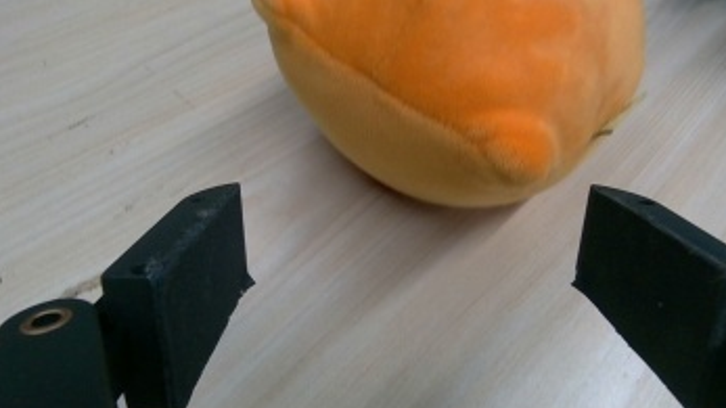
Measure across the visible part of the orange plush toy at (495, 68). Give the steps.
Physical span ≈ 12.1 cm
Endpoints: (281, 68), (641, 68)
Span in pixels = 641 - 281 = 360 px
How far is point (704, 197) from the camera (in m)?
0.206
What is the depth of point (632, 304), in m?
0.082
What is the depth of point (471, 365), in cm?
15.4
